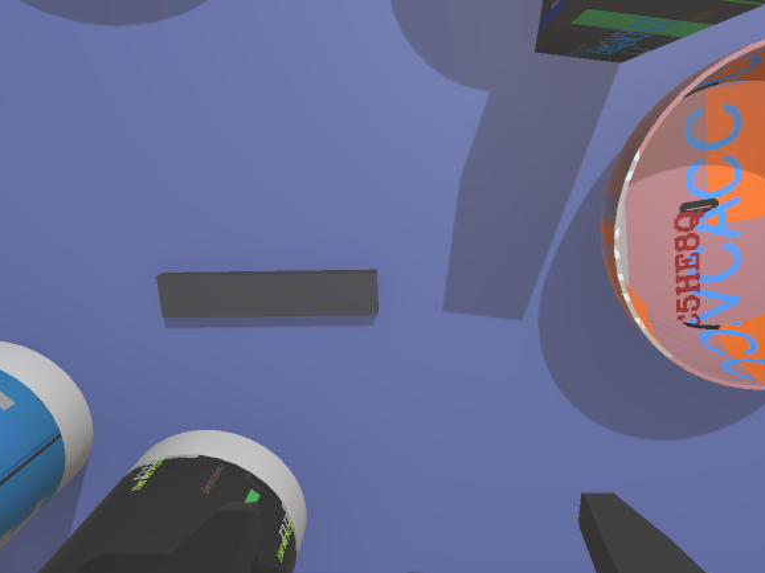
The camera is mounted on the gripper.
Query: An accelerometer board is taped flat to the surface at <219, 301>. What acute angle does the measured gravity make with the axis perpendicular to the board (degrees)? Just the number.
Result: 0
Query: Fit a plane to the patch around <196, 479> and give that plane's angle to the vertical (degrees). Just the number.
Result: 0
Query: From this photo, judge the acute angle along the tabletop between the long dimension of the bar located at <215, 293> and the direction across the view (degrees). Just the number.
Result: 2
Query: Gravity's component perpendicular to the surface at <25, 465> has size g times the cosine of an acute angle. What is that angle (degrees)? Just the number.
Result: 90
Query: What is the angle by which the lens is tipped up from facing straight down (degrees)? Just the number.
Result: 14
